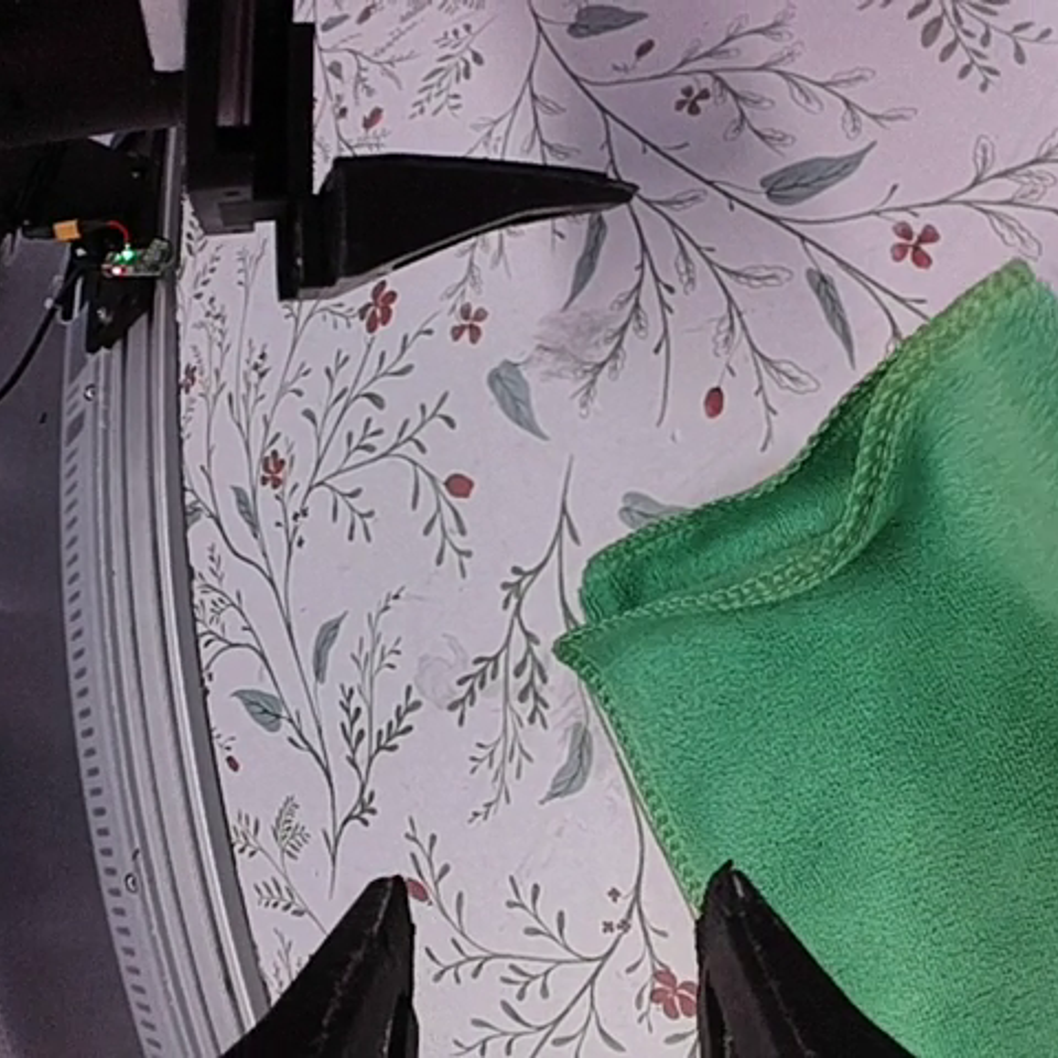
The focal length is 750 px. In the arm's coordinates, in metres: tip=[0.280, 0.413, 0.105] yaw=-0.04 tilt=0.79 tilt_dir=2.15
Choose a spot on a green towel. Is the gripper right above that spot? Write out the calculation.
Green towel: at (922, 682)
Spot straight below the gripper: (736, 798)
Error right in the image ≈ 0.044 m
Error up in the image ≈ 0.025 m
Image right, in the arm's axes = (cos(yaw), sin(yaw)) = (cos(-0.04), sin(-0.04)) = (0.999, -0.040)
Image up, in the arm's axes = (-sin(yaw), cos(yaw)) = (0.040, 0.999)
Move = error right × image right + error up × image up = 0.044 × (0.999, -0.040) + 0.025 × (0.040, 0.999) = (0.045, 0.023) m
Target = tip + move = (0.280, 0.413) + (0.045, 0.023) = (0.325, 0.436) m
Length of the move = √(0.045² + 0.023²) = 0.051 m
Lined up (within 0.02 m)? 0.051 ≥ 0.02, so no
